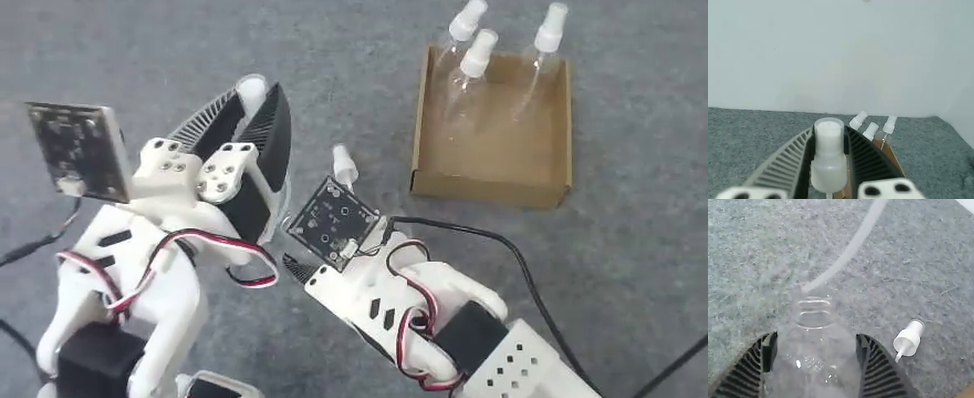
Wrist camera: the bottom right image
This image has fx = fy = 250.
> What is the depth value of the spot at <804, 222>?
31.9 cm.
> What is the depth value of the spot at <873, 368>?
10.2 cm.
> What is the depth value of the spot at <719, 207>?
30.7 cm.
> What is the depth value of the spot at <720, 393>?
8.2 cm.
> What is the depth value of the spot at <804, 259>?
29.4 cm.
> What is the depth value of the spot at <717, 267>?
26.8 cm.
